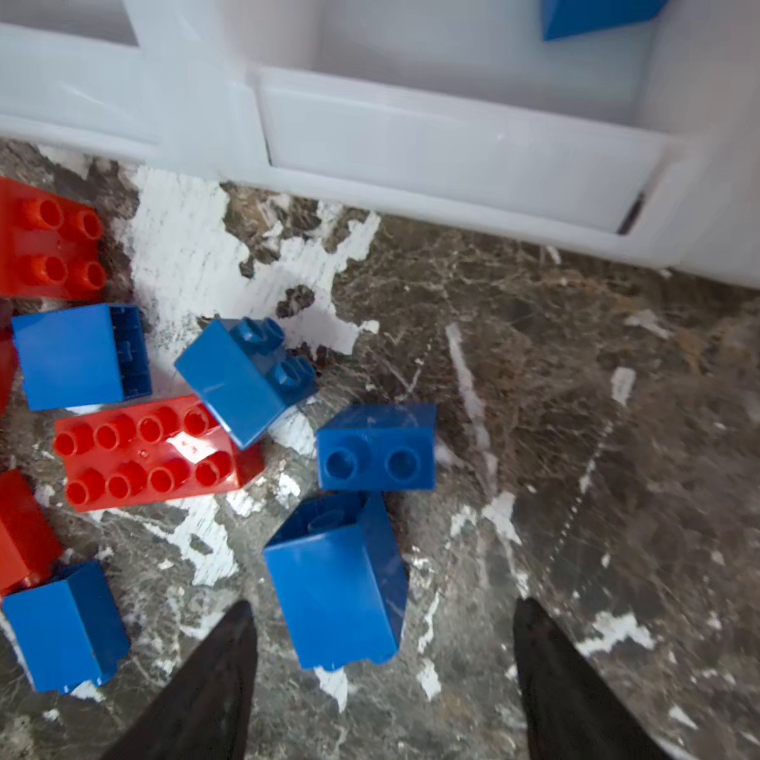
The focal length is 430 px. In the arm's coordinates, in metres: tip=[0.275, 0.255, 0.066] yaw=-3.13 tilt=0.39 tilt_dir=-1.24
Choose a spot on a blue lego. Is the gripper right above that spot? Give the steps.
Blue lego: pixel (80, 346)
Where the gripper would land: (404, 514)
Offset right in the picture ≈ -0.110 m
Offset up in the picture ≈ 0.056 m
Picture right, in the arm's axes = (cos(yaw), sin(yaw)) = (cos(-3.13), sin(-3.13)) = (-1.000, -0.012)
Picture up, in the arm's axes = (-sin(yaw), cos(yaw)) = (0.012, -1.000)
Move = offset right * picture right + offset up * picture up = -0.110 * (-1.000, -0.012) + 0.056 * (0.012, -1.000) = (0.111, -0.055) m
Goal = tip + move = (0.275, 0.255) + (0.111, -0.055) = (0.386, 0.200) m
Length of the move = sqrt(0.111^2 + (-0.055)^2) = 0.124 m
Lined up (within 0.02 m)? 0.124 >= 0.02, so no
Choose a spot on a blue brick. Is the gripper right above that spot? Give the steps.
Blue brick: pixel (375, 441)
Where the gripper would land: (404, 514)
Offset right in the picture ≈ -0.005 m
Offset up in the picture ≈ 0.034 m
Picture right, in the arm's axes = (cos(yaw), sin(yaw)) = (cos(-3.13), sin(-3.13)) = (-1.000, -0.012)
Picture up, in the arm's axes = (-sin(yaw), cos(yaw)) = (0.012, -1.000)
Move = offset right * picture right + offset up * picture up = -0.005 * (-1.000, -0.012) + 0.034 * (0.012, -1.000) = (0.005, -0.034) m
Goal = tip + move = (0.275, 0.255) + (0.005, -0.034) = (0.280, 0.221) m
Length of the move = sqrt(0.005^2 + (-0.034)^2) = 0.034 m
Lined up (within 0.02 m)? 0.034 >= 0.02, so no
